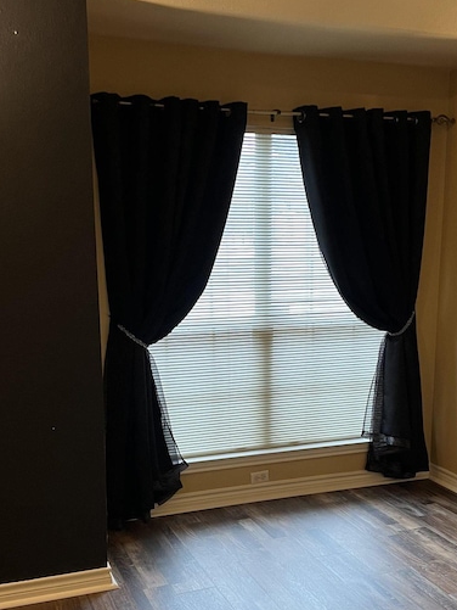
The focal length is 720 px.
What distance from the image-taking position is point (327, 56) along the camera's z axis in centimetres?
398

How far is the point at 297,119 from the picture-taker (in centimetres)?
395

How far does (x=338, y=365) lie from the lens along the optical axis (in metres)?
4.22

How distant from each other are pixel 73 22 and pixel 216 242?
1.28m

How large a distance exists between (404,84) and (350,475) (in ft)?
7.53

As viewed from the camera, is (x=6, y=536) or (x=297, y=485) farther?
(x=297, y=485)

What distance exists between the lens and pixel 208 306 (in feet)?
12.8

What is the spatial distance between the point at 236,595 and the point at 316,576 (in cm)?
39

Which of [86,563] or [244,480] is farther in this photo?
[244,480]

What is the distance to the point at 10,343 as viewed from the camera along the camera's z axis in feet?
9.36

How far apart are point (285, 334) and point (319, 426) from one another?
1.98 feet

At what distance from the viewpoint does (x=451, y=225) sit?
13.9 ft

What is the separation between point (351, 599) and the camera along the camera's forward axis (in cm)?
286

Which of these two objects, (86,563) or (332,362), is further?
(332,362)

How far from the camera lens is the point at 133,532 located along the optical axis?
143 inches

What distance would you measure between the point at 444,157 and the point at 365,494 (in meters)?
2.05

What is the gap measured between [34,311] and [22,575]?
42.8 inches

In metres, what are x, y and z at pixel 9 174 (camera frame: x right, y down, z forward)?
(-0.83, -0.49, 2.83)

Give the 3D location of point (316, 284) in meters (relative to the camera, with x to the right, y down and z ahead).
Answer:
(0.51, -0.11, 4.12)

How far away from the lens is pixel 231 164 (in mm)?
3750

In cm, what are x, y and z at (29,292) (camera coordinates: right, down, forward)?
(-78, -4, 287)
